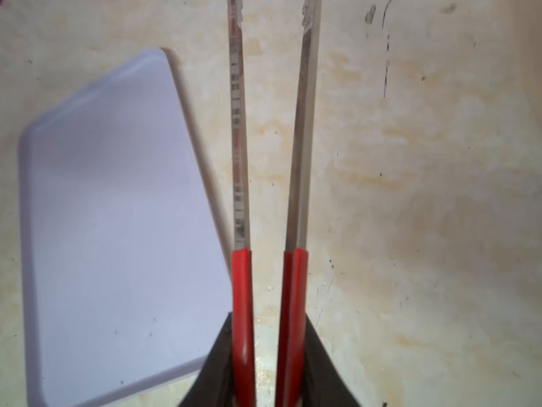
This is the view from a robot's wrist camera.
* **the spot at pixel [186, 112] camera distance:** 28.9 centimetres
* **nearest pick (the spot at pixel [163, 177], the spot at pixel [401, 239]):** The spot at pixel [401, 239]
* **camera-to-spot at pixel [124, 192] distance:** 28.4 centimetres
* **the spot at pixel [81, 114] depth (from camera):** 32.9 centimetres
* **true distance the spot at pixel [81, 114] to the spot at pixel [401, 239]:** 44.4 centimetres
* **camera range to the spot at pixel [348, 102]:** 24.5 centimetres
* **the spot at pixel [378, 219] z-depth:** 21.7 centimetres
